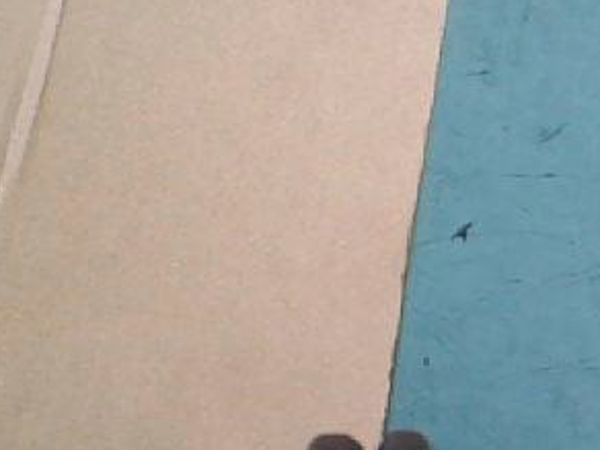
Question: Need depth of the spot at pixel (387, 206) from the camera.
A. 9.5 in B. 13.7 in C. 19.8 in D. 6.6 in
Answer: A. 9.5 in

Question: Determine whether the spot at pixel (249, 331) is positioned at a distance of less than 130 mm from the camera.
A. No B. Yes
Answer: A. No

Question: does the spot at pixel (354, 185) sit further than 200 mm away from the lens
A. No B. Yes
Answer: B. Yes

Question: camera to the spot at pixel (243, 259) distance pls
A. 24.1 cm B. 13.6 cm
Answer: A. 24.1 cm

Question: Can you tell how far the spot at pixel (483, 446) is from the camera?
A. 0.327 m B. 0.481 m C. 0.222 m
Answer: C. 0.222 m

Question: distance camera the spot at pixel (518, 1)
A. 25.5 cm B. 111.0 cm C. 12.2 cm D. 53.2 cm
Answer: A. 25.5 cm

